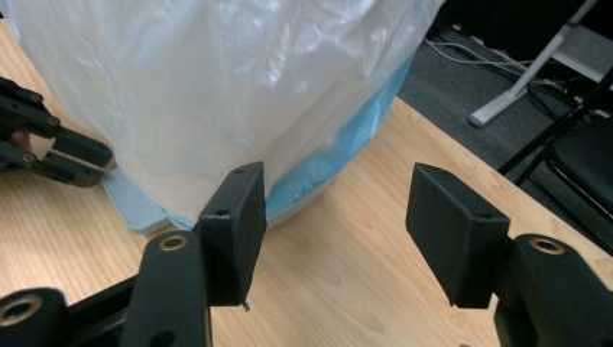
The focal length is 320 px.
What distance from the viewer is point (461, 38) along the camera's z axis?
1.879m

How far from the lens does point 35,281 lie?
0.233m

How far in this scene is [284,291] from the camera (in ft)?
0.845

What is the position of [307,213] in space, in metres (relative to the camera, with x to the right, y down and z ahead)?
(0.001, 0.039, 0.306)

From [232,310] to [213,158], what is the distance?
0.154 meters

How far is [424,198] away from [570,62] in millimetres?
1765

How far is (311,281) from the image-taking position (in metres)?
0.266

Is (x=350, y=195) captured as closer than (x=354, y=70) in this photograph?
No

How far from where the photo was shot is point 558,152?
0.709m

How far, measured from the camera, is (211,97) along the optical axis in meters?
0.112

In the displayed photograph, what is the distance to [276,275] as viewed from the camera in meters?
0.264

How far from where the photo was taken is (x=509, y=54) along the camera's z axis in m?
1.771

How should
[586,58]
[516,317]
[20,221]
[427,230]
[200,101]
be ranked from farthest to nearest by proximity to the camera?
[586,58]
[20,221]
[200,101]
[427,230]
[516,317]

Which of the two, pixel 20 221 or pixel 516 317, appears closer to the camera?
pixel 516 317

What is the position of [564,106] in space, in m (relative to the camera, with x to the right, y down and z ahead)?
(1.332, -0.345, 1.606)

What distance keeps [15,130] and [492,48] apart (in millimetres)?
2170

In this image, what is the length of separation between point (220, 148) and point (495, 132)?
1564 millimetres

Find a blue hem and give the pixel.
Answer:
(359, 127)
